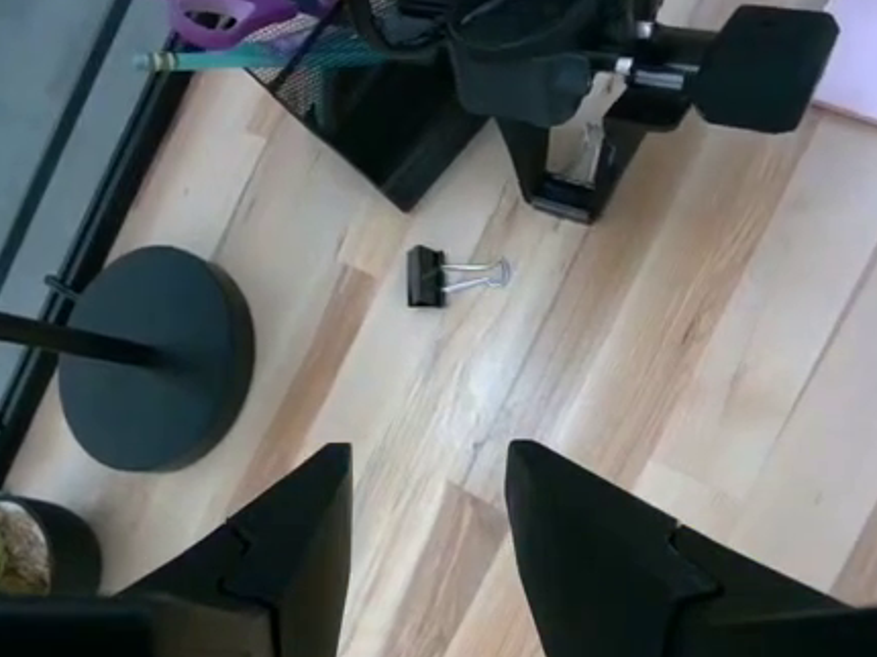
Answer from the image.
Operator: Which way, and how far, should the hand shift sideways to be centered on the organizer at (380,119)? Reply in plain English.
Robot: 0.7 centimeters left or so.
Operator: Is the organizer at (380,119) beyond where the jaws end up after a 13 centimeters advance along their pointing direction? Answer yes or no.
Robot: yes
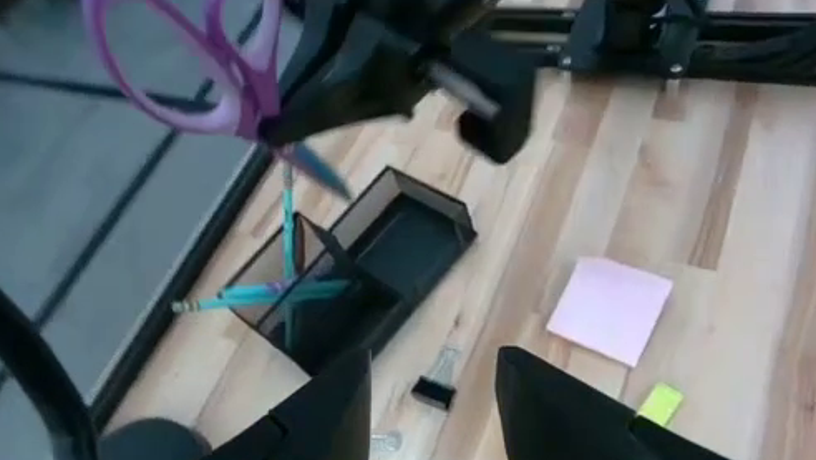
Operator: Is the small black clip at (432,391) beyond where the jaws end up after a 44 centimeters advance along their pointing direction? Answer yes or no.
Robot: no
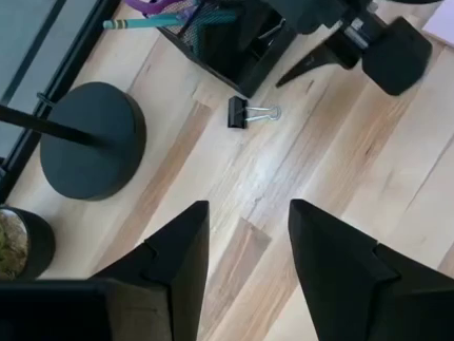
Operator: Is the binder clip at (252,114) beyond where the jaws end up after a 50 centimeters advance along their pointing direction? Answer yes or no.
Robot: no
